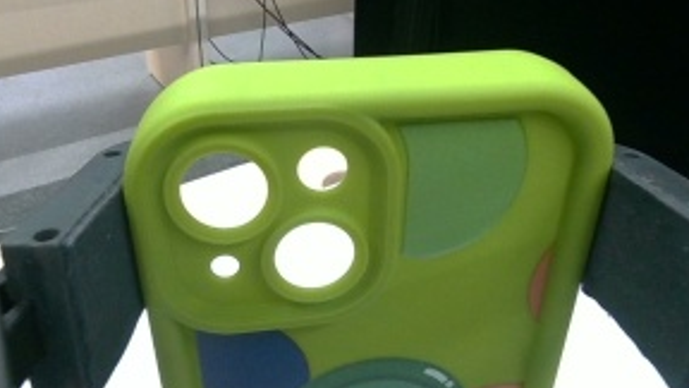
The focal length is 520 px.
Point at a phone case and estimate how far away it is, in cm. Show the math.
Position in the image: (360, 283)
Edge pixels: (132, 233), (592, 233)
Apparent span = 592 - 132 = 460 px
True span ≈ 7.1 cm
Depth = focal length * true span / apparent span = 520 * 7.1 / 460 = 8.0 cm
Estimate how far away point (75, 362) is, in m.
0.068
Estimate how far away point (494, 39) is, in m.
1.335
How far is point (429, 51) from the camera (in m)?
1.504
